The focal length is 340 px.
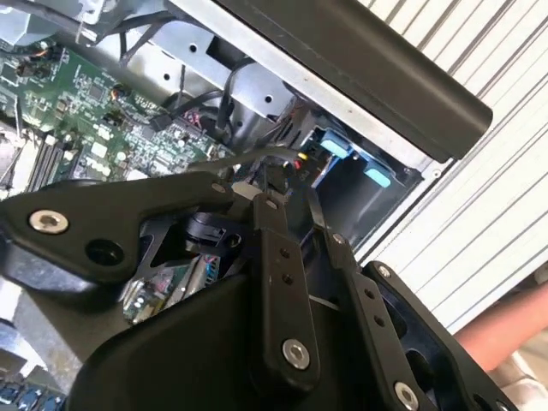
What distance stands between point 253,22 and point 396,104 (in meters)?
0.08

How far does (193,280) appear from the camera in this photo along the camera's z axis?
0.32 m

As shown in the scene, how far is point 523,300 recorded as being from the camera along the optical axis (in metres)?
0.56

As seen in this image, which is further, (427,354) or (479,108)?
(479,108)

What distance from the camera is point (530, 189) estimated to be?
1.201 feet

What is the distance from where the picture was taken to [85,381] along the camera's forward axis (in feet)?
0.17

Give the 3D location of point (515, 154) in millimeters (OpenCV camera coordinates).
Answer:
(253, -53, 351)

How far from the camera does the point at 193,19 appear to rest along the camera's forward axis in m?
0.17

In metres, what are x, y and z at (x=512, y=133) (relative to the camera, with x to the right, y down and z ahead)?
(0.244, -0.073, 0.342)

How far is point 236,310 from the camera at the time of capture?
0.249 ft

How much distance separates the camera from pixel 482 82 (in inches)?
12.75

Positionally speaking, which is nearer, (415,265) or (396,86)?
(396,86)

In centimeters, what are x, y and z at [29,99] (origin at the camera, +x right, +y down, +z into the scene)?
(-23.4, -10.1, 32.3)

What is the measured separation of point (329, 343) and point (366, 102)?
0.13m

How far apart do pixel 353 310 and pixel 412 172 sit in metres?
0.14

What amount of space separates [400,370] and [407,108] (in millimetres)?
139

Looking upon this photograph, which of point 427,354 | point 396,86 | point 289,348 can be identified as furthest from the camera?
point 396,86

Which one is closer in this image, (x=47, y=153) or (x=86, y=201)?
(x=86, y=201)

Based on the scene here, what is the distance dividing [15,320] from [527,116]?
0.42m

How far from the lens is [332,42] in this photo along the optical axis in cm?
16.1

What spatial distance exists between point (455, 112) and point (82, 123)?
1.066ft

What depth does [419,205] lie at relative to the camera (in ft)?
0.65

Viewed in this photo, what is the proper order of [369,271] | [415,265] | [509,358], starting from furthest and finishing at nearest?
[509,358] → [415,265] → [369,271]
